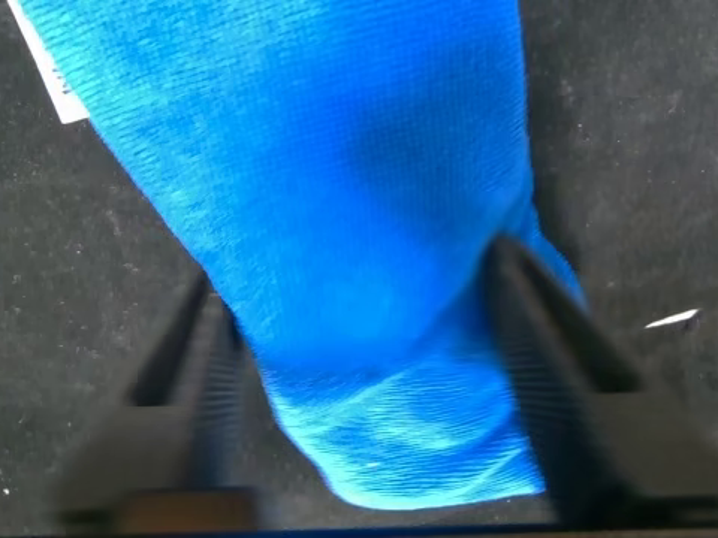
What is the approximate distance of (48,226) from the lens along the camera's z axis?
0.121 m

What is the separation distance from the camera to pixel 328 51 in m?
0.082

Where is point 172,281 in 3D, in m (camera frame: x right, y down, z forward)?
(-0.054, 0.004, 0.136)

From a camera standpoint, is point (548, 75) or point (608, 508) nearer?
point (608, 508)

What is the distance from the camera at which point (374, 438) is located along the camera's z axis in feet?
0.401

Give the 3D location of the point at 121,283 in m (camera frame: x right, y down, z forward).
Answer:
(-0.068, 0.004, 0.133)

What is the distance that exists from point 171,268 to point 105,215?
0.89 inches

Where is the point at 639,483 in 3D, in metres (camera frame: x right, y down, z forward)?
(0.038, 0.029, 0.069)

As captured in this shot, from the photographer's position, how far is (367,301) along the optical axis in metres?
0.104

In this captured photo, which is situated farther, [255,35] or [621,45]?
[621,45]

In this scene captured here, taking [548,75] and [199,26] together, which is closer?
[199,26]

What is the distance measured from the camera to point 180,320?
94 mm

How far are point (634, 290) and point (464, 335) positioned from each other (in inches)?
3.87

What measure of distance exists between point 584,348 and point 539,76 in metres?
0.081

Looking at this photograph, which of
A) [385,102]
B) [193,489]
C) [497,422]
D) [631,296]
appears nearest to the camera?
[193,489]

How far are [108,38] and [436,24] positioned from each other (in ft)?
0.185

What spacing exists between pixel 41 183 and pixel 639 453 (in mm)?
137

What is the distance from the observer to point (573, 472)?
84mm

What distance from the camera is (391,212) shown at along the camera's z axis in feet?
0.320

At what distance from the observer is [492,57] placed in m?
0.095

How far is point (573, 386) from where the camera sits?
3.30 inches

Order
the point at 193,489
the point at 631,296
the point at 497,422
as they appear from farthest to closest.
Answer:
the point at 631,296
the point at 497,422
the point at 193,489

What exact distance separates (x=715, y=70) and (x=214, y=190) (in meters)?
0.150
